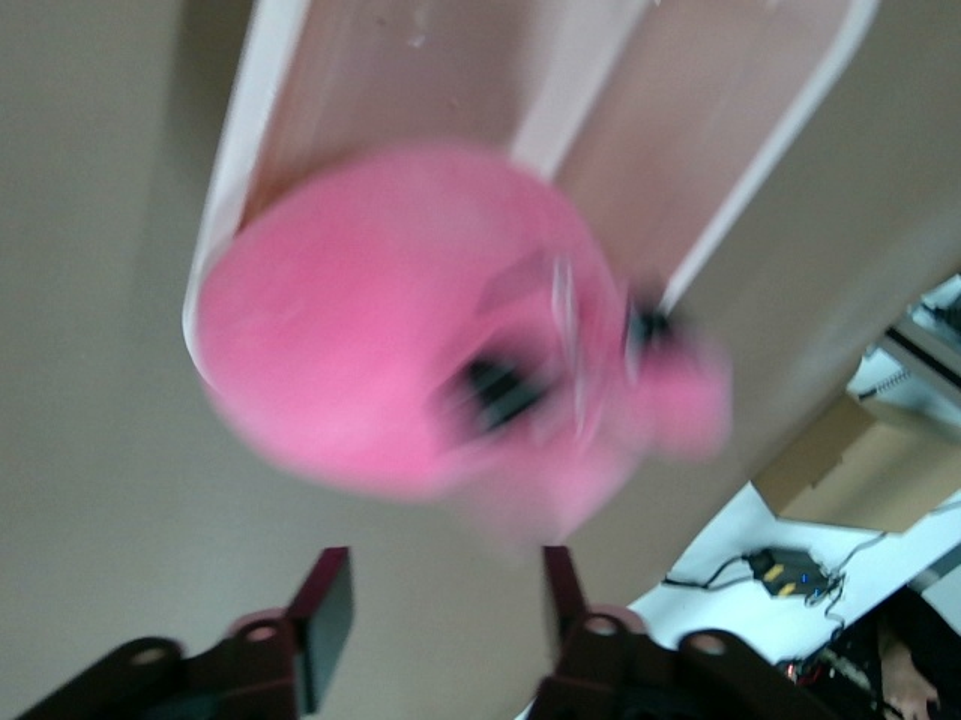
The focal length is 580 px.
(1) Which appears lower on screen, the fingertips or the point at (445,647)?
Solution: The point at (445,647)
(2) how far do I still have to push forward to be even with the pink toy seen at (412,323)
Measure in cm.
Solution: Approximately 8.9 cm
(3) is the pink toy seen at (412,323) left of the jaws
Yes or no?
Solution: Yes
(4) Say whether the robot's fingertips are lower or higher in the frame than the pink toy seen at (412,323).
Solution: Lower
